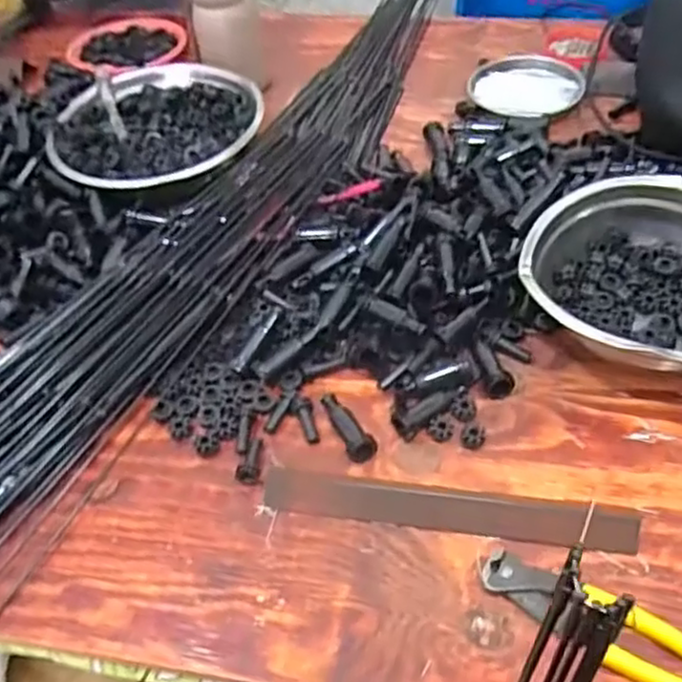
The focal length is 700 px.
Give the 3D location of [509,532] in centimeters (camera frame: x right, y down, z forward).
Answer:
(11.8, 13.4, 47.7)

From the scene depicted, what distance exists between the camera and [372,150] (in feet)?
2.667

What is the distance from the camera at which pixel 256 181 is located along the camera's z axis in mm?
717

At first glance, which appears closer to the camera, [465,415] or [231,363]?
[465,415]

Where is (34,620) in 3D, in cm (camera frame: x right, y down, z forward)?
(-21.0, 19.3, 48.9)

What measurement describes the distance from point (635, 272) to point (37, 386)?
51.0 cm

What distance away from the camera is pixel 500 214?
2.140 feet

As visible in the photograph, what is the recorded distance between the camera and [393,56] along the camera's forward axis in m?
0.969

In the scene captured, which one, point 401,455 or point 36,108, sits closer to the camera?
point 401,455

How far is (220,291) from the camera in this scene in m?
0.645

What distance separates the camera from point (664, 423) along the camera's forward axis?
1.743 feet

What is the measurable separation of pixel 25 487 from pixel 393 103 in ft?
2.033

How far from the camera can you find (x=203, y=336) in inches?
24.47

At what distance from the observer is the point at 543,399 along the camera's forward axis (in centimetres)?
55.6

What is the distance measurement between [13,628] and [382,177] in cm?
50.5

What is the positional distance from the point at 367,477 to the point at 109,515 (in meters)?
0.195

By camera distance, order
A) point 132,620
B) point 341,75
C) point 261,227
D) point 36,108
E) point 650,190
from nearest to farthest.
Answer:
1. point 132,620
2. point 650,190
3. point 261,227
4. point 36,108
5. point 341,75

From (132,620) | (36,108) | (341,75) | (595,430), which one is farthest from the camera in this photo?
(341,75)

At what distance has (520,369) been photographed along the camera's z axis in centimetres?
57.7

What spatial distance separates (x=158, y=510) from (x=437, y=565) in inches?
8.44

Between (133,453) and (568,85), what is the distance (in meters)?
0.682

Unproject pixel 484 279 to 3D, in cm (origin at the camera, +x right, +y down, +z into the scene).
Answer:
(12.8, -5.4, 62.0)

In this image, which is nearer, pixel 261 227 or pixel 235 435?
pixel 235 435
